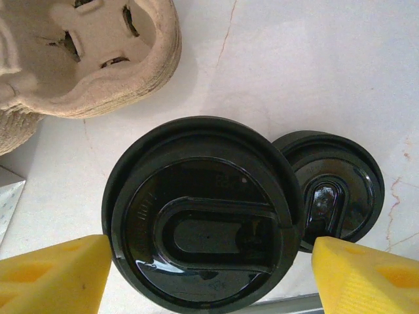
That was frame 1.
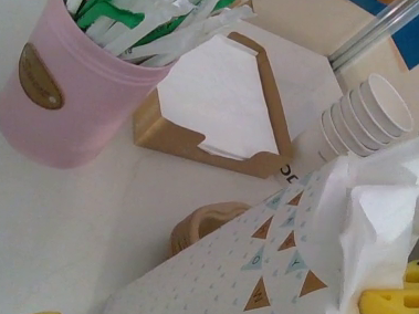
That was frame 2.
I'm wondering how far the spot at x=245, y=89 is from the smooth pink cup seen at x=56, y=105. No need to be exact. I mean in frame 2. Approximately 32 centimetres
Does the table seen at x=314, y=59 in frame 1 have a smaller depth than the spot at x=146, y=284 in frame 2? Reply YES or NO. YES
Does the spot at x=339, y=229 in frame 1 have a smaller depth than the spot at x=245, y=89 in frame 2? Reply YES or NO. YES
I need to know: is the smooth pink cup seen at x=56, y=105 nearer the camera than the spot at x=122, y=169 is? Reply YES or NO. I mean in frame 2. YES
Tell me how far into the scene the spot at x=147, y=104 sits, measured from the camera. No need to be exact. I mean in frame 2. Approximately 49 centimetres
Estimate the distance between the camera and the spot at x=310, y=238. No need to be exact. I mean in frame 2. Approximately 19 centimetres
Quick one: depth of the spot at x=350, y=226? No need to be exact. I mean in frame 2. Approximately 19 centimetres
